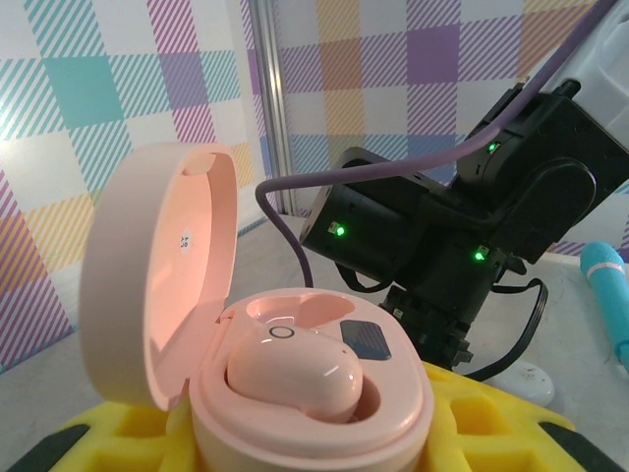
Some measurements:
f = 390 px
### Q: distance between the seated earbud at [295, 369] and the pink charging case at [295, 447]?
The actual distance between the seated earbud and the pink charging case is close to 1.1 cm.

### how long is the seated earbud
Taking its longest dimension, the seated earbud measures about 2.1 cm.

